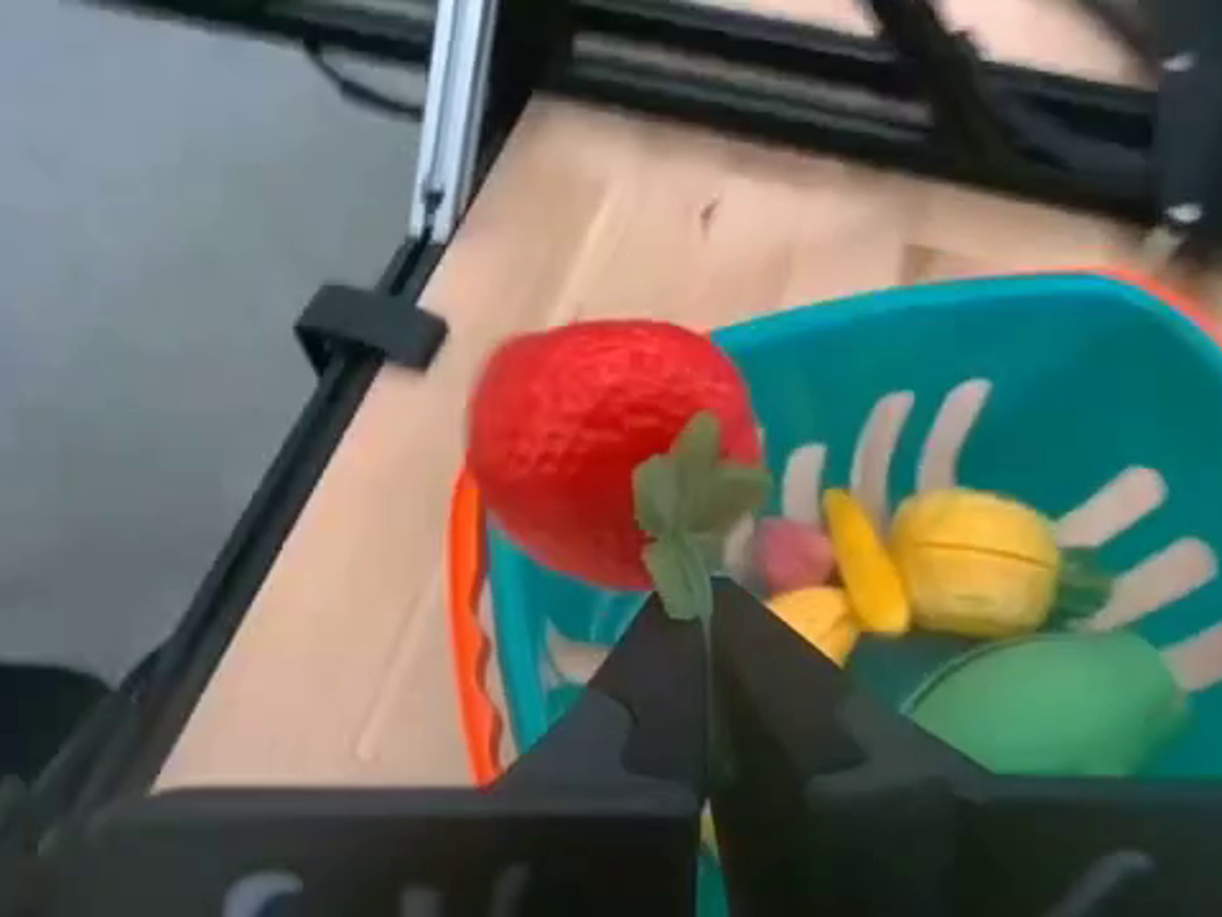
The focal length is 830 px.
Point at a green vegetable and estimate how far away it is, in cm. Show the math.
Position in the image: (1062, 694)
Endpoints: (902, 703), (1185, 703)
Apparent span = 1185 - 902 = 283 px
Physical span ≈ 7.9 cm
Depth = focal length × physical span / apparent span = 830 × 7.9 / 283 = 23.2 cm
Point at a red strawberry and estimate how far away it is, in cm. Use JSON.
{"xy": [591, 480], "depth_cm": 10.8}
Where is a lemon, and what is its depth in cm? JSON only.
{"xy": [973, 559], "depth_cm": 26.1}
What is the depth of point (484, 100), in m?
0.39
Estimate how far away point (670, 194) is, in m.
0.39
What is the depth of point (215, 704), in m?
0.27
